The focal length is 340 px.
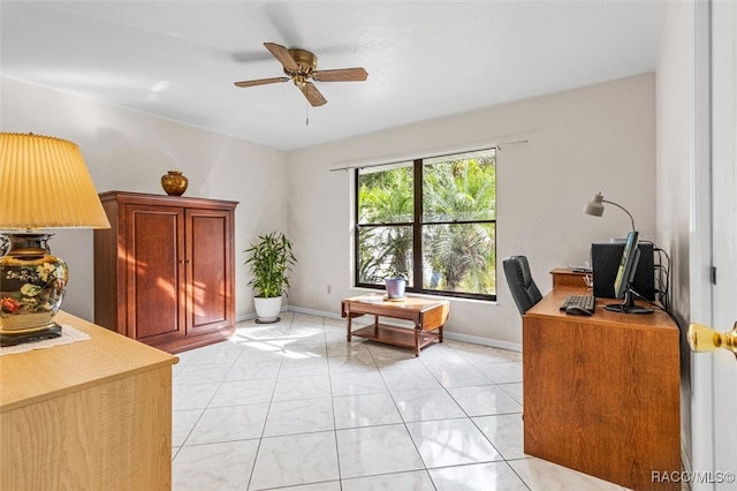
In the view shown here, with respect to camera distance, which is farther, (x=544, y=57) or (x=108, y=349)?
(x=544, y=57)

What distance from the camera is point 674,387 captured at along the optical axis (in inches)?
57.6

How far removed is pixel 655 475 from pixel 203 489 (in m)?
2.00

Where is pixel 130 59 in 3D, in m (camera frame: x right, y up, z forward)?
(-1.83, 1.43, 2.65)

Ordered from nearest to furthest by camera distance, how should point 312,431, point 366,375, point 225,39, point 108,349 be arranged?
point 108,349
point 312,431
point 225,39
point 366,375

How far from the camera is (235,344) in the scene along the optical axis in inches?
145

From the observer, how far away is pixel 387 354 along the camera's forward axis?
334cm

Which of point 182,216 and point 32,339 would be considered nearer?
point 32,339

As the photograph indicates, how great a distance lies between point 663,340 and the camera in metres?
1.49

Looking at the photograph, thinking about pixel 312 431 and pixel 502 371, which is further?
pixel 502 371

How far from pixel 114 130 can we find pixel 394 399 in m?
3.73

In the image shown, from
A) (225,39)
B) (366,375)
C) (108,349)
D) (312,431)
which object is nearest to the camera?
(108,349)

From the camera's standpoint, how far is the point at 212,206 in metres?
3.73

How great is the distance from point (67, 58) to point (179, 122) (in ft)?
4.65

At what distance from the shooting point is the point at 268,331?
4195mm

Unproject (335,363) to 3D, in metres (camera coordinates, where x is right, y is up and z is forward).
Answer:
(-0.30, -1.06, 3.10)

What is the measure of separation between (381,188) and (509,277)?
8.96 ft

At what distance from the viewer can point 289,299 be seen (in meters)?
5.34

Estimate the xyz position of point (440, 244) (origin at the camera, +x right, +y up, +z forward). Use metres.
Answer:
(0.85, 0.01, 4.05)

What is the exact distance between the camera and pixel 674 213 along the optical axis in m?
2.02

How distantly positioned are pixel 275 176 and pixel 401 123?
6.93 feet

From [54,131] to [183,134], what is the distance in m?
1.20

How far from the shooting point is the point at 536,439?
176 cm
